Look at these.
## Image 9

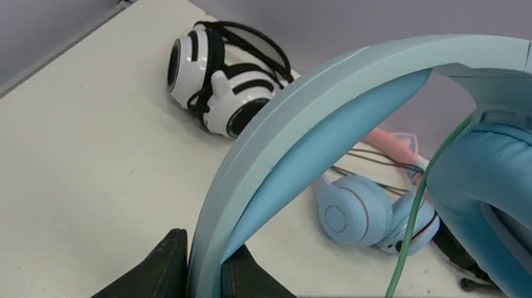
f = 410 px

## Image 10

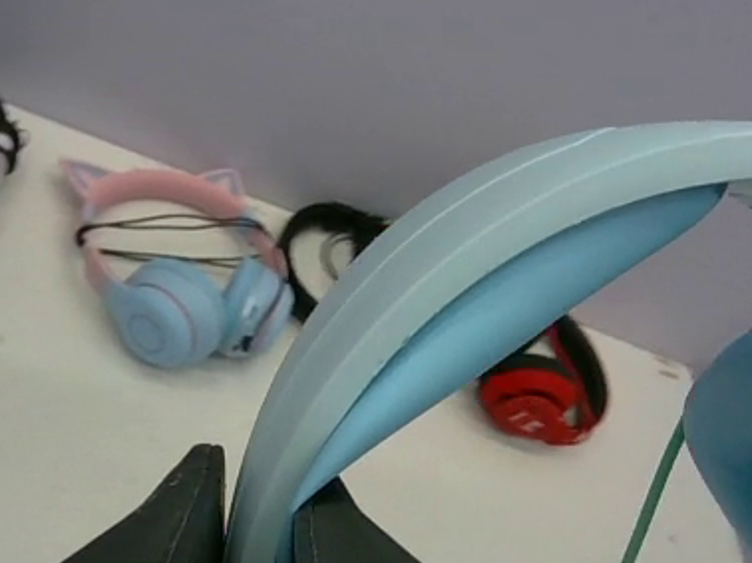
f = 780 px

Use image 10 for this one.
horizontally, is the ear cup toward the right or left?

left

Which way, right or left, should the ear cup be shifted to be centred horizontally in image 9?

left

